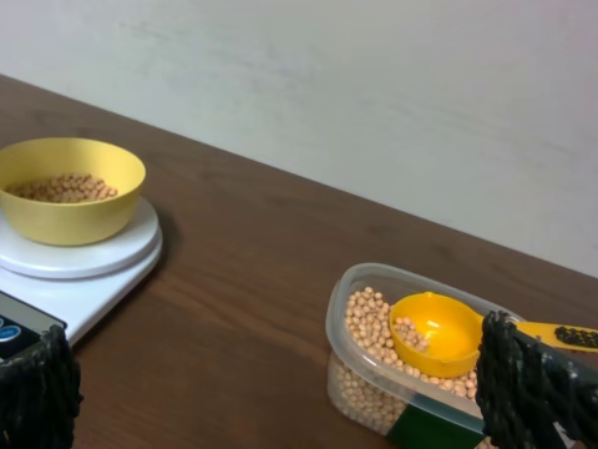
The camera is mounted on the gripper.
Measure how much further back the point at (x=353, y=122) is relative to the point at (x=9, y=302). Reply in plain English.
Taking the point at (x=9, y=302) as the reference, the point at (x=353, y=122) is farther away by 12.6 inches.
From the camera, how far is the point at (x=563, y=190)? Reply in plain English.
By my estimate, the point at (x=563, y=190) is 22.0 inches from the camera.
How far off is the point at (x=293, y=317) from whoever took this picture? Reply in plain English.
Relative to the camera, the point at (x=293, y=317) sits at a depth of 14.1 inches.
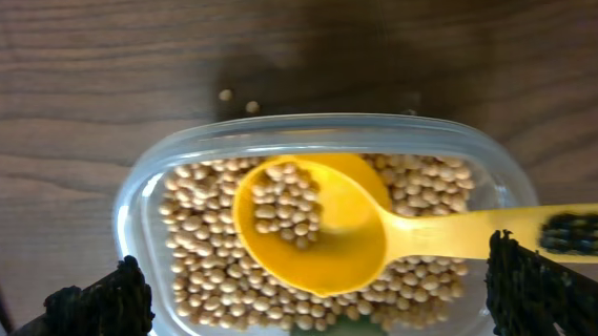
Measure how much further back the point at (x=85, y=162) is relative to the point at (x=470, y=329). Reply in plain English.
Taking the point at (x=470, y=329) as the reference, the point at (x=85, y=162) is farther away by 2.2 inches.
From the camera, how far is the point at (x=527, y=189)? Reply in plain English.
By my estimate, the point at (x=527, y=189) is 4.7 inches from the camera.
How far off is the point at (x=423, y=190) from whoever took this picture? Reply in plain English.
Relative to the camera, the point at (x=423, y=190) sits at a depth of 6.0 inches.
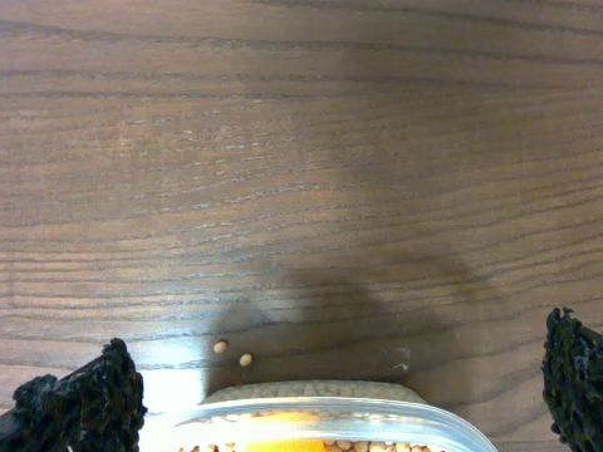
From the camera, how far is the point at (x=537, y=324)? Reply in plain English.
By my estimate, the point at (x=537, y=324) is 8.5 inches from the camera.
How far off is the point at (x=336, y=345) from whoever took this picture? Reply in plain English.
Relative to the camera, the point at (x=336, y=345) sits at a depth of 8.8 inches.
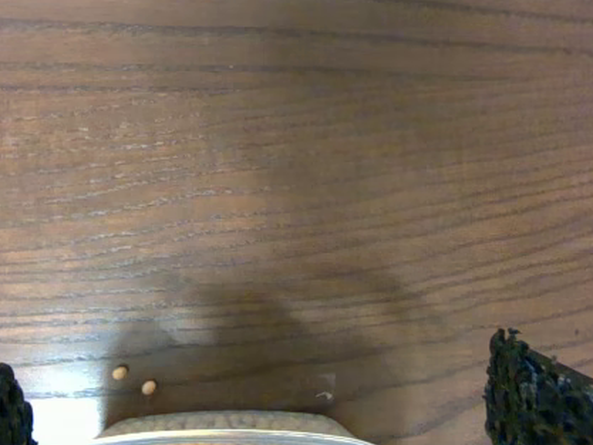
From the camera, how far is the point at (x=400, y=368)? Reply in plain English.
By my estimate, the point at (x=400, y=368) is 9.0 inches from the camera.
How far off is the point at (x=316, y=255) from whoever took this picture? Reply in plain English.
Relative to the camera, the point at (x=316, y=255) sits at a depth of 8.8 inches.
